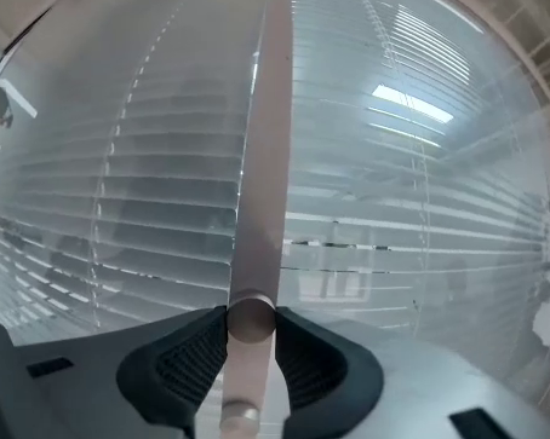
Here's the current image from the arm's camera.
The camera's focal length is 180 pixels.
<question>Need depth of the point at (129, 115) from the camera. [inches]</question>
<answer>5.3 in.</answer>
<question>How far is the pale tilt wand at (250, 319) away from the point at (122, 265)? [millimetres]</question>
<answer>127 mm.</answer>
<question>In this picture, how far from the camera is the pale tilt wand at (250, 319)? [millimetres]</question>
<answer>98 mm.</answer>
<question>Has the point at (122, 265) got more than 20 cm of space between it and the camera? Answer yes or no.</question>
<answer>No.</answer>
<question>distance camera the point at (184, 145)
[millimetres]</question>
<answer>140 mm.</answer>
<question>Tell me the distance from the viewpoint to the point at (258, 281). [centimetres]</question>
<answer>10.5 cm.</answer>
